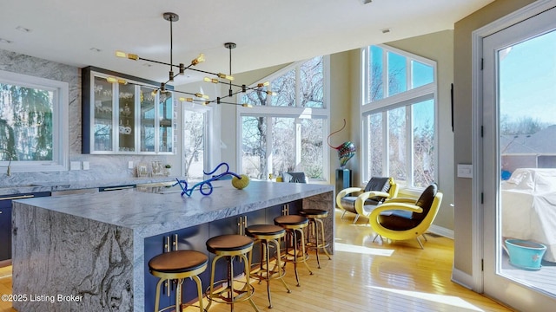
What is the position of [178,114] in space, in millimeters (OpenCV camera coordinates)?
(-1905, -790, 5539)

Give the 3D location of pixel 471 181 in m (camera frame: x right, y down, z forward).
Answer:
(1.78, 0.24, 2.67)

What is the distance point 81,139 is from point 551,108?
5279 millimetres

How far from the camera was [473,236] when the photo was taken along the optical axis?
104 inches

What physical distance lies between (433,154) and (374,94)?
7.11 feet

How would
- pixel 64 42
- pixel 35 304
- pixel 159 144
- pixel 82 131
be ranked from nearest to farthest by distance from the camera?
pixel 35 304 < pixel 64 42 < pixel 82 131 < pixel 159 144

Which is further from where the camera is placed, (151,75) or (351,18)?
(151,75)

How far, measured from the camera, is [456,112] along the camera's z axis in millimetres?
2840

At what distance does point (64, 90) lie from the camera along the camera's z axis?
4039mm

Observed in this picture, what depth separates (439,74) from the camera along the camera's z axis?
15.1ft

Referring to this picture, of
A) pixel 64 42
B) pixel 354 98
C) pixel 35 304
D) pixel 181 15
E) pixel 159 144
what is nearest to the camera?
pixel 35 304

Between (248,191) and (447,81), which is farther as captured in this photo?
(447,81)

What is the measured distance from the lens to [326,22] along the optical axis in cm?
291

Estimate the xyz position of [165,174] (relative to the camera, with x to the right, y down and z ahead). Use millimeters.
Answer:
(-2048, 340, 5266)

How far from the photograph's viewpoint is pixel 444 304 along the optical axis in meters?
2.39

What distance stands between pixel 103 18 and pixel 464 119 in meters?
3.56

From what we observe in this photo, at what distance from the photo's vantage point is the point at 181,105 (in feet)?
18.3

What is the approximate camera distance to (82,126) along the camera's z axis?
13.8 ft

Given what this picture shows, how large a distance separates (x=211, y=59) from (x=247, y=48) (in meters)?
0.65

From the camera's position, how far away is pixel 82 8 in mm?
2543

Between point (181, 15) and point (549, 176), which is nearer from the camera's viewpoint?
point (549, 176)

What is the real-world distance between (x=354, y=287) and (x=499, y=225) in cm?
136

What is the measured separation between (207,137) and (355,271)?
4.26m
